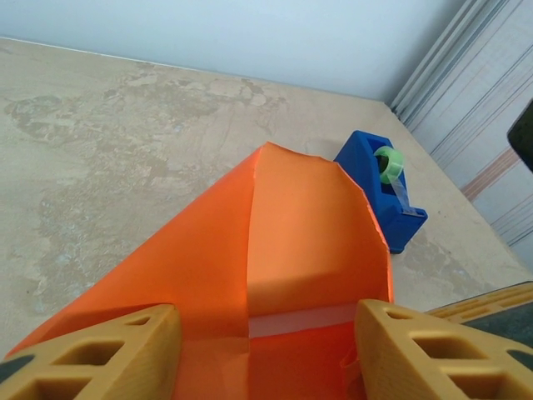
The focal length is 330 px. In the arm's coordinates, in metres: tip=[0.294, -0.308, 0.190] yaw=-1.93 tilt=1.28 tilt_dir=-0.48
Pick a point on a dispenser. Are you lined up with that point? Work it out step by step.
Dispenser: at (379, 187)
Spot straight below the gripper: (265, 316)
Error right in the image ≈ 0.187 m
Error up in the image ≈ 0.241 m
Image right, in the arm's axes = (cos(yaw), sin(yaw)) = (cos(-1.93), sin(-1.93)) = (-0.352, -0.936)
Image up, in the arm's axes = (-sin(yaw), cos(yaw)) = (0.936, -0.352)
Move = error right × image right + error up × image up = 0.187 × (-0.352, -0.936) + 0.241 × (0.936, -0.352) = (0.160, -0.260) m
New position = tip + move = (0.294, -0.308) + (0.160, -0.260) = (0.454, -0.568) m
Distance to move = √(0.160² + (-0.260)²) = 0.305 m
Lined up (within 0.02 m)? 0.305 ≥ 0.02, so no
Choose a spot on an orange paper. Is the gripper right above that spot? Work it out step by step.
Orange paper: at (291, 217)
Spot straight below the gripper: (265, 316)
Error right in the image ≈ 0.001 m
Error up in the image ≈ 0.024 m
Image right, in the arm's axes = (cos(yaw), sin(yaw)) = (cos(-1.93), sin(-1.93)) = (-0.352, -0.936)
Image up, in the arm's axes = (-sin(yaw), cos(yaw)) = (0.936, -0.352)
Move = error right × image right + error up × image up = 0.001 × (-0.352, -0.936) + 0.024 × (0.936, -0.352) = (0.022, -0.009) m
New position = tip + move = (0.294, -0.308) + (0.022, -0.009) = (0.316, -0.317) m
Distance to move = √(0.022² + (-0.009)²) = 0.024 m
Lined up (within 0.02 m)? 0.024 ≥ 0.02, so no
